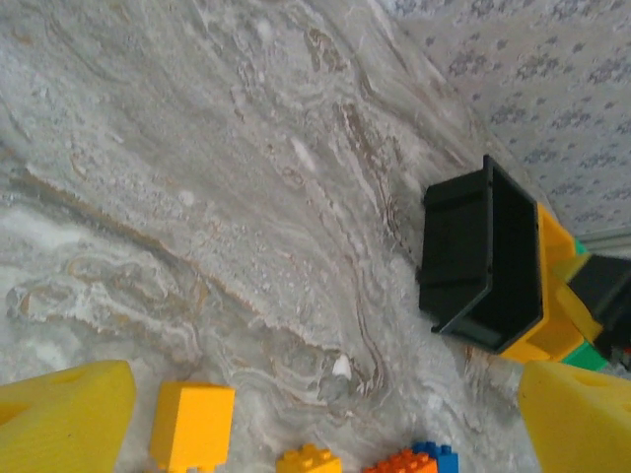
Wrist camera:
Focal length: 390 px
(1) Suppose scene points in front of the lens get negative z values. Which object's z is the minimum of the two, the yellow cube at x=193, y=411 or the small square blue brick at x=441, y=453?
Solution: the small square blue brick
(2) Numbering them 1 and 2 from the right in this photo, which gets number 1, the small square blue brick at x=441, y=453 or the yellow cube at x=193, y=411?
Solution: the small square blue brick
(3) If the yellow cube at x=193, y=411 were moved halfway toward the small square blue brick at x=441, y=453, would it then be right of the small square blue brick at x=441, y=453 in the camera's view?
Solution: no
